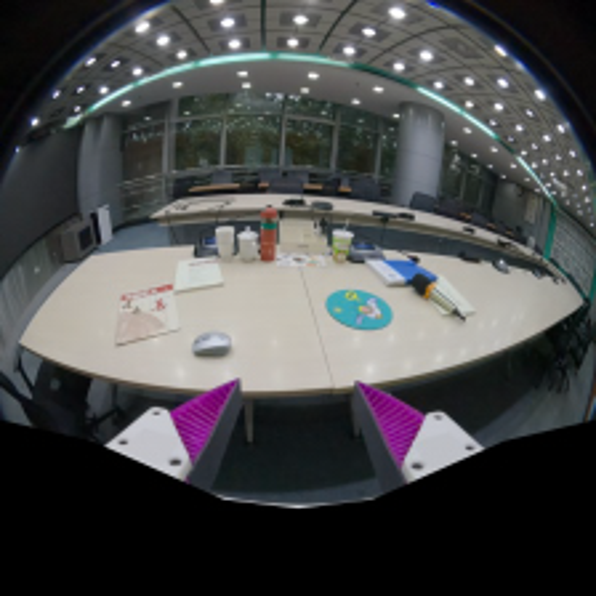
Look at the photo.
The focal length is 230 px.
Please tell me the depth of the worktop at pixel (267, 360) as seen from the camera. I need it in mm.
Looks like 522 mm.
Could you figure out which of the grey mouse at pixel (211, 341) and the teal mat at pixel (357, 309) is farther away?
The teal mat, by depth.
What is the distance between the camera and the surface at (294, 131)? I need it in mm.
It's 4511 mm away.
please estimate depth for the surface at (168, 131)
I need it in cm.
The surface at (168, 131) sits about 353.4 cm away.
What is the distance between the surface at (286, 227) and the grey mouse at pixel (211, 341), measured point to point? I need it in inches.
Estimated: 29.7 in.
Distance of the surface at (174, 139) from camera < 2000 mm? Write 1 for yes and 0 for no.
0
